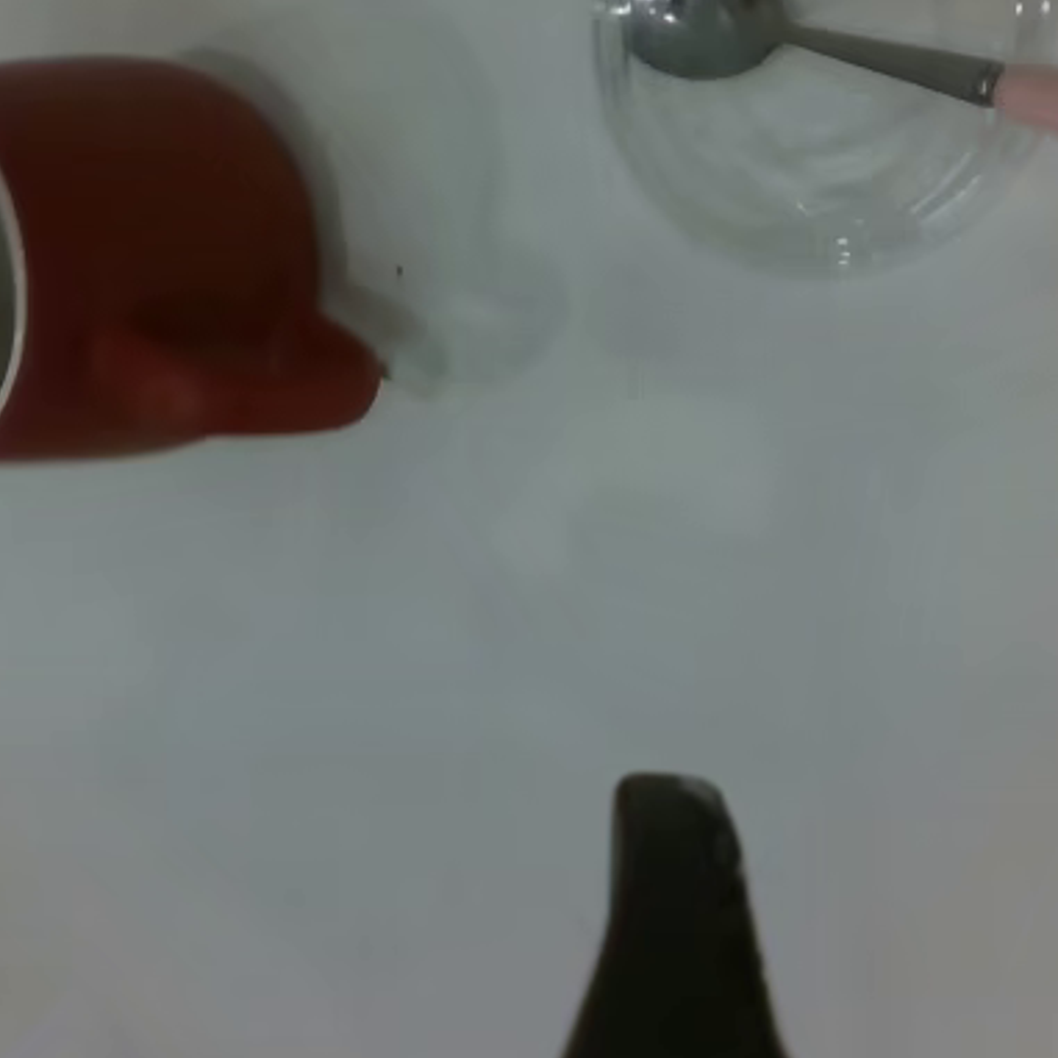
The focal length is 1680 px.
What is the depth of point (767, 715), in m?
0.342
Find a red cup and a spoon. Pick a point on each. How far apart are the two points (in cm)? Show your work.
Red cup: pixel (68, 265), depth ≈ 33.5 cm
Spoon: pixel (709, 18), depth ≈ 32.9 cm
Offset across the image ≈ 13.4 cm
Depth offset = 33.5 - 32.9 = 0.6 cm
Distance = sqrt(offset across the image^2 + depth offset^2) = sqrt(13.4^2 + 0.6^2) = 13.4 cm
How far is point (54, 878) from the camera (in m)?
0.507
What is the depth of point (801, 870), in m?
0.342
